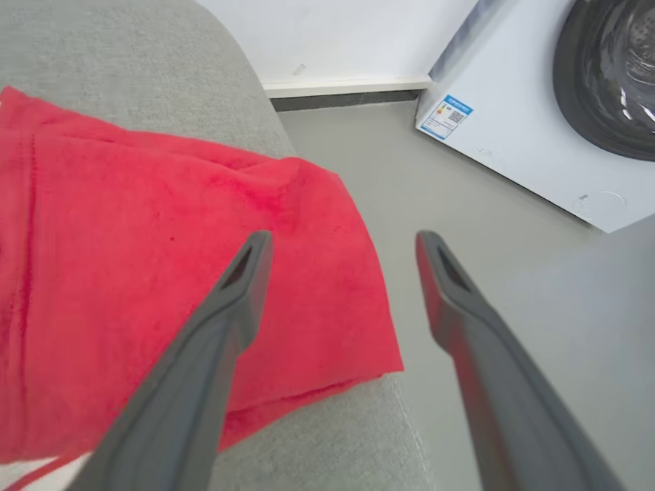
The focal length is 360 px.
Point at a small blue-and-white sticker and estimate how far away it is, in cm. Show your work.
Pixel: (446, 117)
Endpoints: (429, 134), (461, 102)
Span in the image = sqrt((461 - 429)^2 + (134 - 102)^2) = 45 px
Real span ≈ 10.6 cm
Depth = focal length * real span / span in the image = 360 * 10.6 / 45 = 84.8 cm
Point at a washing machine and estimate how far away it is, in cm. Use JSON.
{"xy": [532, 151], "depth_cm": 82.8}
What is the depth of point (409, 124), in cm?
89.6
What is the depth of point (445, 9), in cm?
71.7
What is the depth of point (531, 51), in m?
0.68
